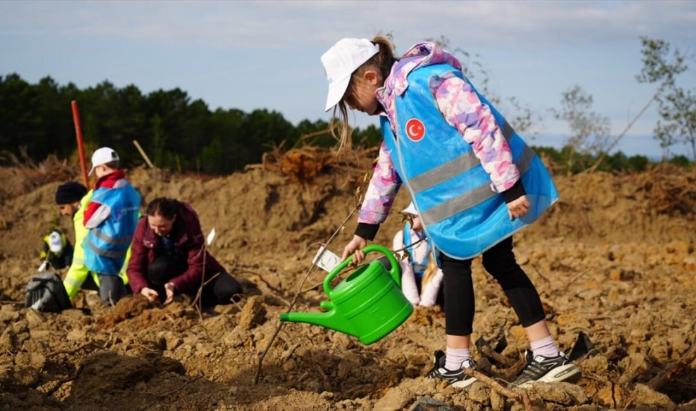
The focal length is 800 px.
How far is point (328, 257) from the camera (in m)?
3.72
